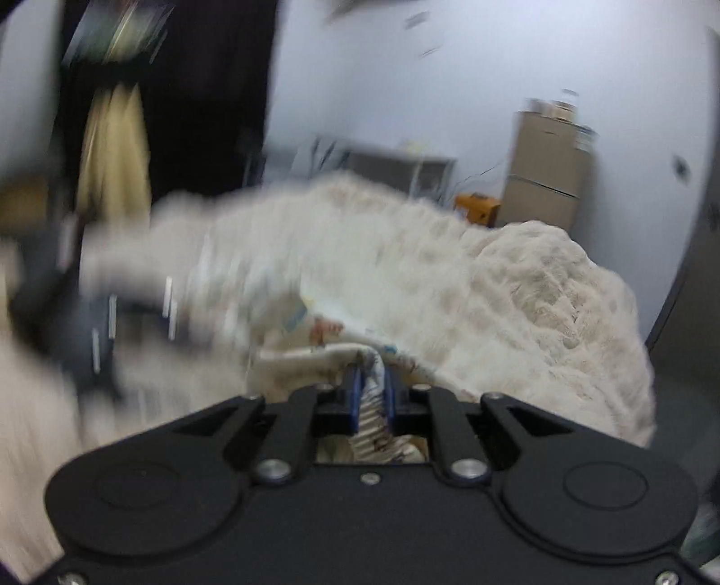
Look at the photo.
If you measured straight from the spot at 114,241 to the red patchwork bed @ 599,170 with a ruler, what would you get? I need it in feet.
No red patchwork bed visible

